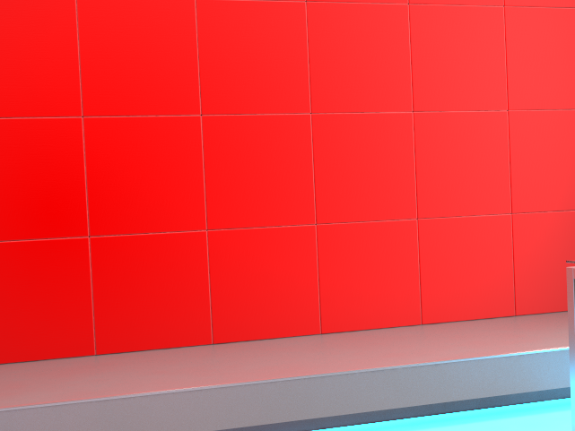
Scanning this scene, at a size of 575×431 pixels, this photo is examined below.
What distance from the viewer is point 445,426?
116 inches

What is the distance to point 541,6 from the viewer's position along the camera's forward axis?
154 inches

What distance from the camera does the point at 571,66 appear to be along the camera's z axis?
397cm

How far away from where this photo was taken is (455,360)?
2899 millimetres

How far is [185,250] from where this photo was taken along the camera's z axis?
3.42 m

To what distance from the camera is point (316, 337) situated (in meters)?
3.53

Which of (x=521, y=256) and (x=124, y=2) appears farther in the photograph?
(x=521, y=256)

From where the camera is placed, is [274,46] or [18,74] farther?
[274,46]

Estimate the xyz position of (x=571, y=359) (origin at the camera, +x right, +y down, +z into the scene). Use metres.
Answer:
(0.64, 0.33, 1.80)

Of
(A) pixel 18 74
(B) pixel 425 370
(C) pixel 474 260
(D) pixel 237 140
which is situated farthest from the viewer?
(C) pixel 474 260

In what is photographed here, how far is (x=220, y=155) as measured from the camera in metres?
3.47

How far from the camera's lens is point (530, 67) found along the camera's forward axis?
154 inches

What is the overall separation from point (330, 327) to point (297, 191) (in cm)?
64

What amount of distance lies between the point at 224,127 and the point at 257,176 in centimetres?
26

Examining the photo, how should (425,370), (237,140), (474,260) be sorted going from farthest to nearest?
(474,260) → (237,140) → (425,370)

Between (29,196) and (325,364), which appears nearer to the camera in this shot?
(325,364)

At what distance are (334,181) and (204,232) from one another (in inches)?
25.2

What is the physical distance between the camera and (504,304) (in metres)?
3.86

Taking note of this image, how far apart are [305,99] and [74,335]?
144 cm

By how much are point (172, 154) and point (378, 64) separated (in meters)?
1.04

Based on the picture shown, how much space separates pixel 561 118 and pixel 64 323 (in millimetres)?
2551

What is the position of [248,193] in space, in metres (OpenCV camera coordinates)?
(-0.17, -0.10, 3.50)

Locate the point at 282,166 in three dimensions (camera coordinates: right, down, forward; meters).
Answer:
(-0.02, -0.22, 3.55)
